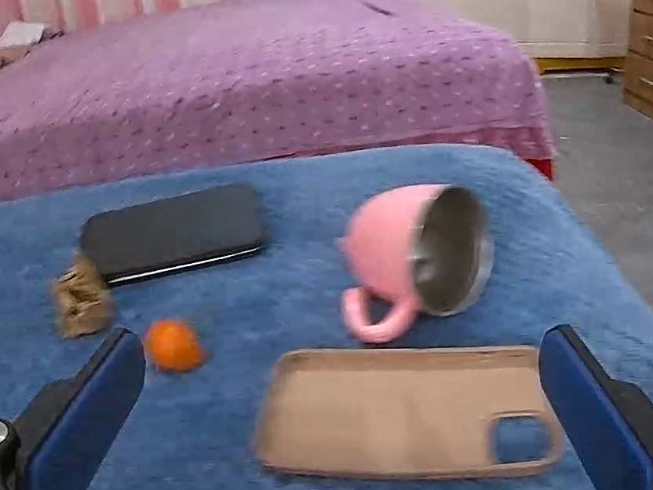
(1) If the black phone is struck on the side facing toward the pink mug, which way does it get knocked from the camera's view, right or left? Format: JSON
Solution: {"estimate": "left"}
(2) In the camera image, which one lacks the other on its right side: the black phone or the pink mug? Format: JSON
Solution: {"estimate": "the pink mug"}
